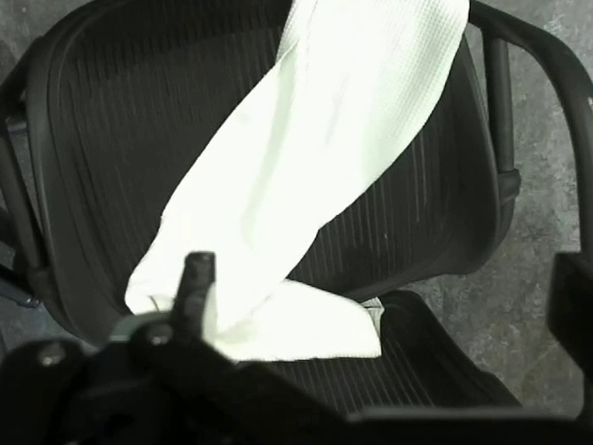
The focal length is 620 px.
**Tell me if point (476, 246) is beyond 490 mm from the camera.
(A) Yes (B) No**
(A)

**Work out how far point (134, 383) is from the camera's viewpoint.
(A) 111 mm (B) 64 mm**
(A)

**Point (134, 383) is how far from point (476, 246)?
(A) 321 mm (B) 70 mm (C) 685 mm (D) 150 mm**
(C)

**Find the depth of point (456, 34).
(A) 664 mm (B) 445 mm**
(A)

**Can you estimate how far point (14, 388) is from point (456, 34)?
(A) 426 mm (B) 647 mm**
(B)

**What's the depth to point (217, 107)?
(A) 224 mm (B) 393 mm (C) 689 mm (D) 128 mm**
(C)

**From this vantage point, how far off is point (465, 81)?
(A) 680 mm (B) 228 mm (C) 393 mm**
(A)

